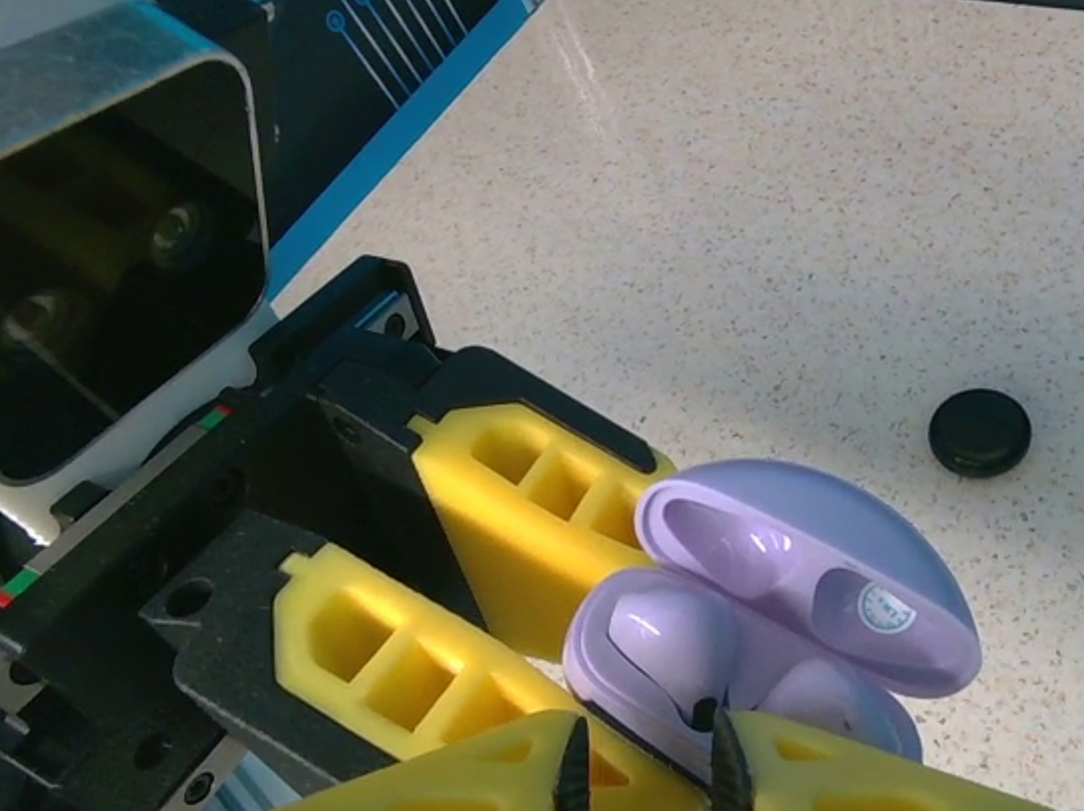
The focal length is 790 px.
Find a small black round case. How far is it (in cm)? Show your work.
Position in the image: (980, 429)
Endpoints: (979, 389), (979, 477)
Span in the image = 477 - 389 = 88 px
True span: about 4.7 cm
Distance from the camera = focal length * true span / span in the image = 790 * 4.7 / 88 = 42.2 cm
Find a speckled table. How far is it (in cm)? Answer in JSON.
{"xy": [896, 209], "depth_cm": 50.4}
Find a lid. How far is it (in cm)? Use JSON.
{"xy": [826, 571], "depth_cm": 10.0}
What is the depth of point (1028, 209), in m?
0.471
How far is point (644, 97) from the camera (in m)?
0.648
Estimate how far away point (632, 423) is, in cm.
49.6
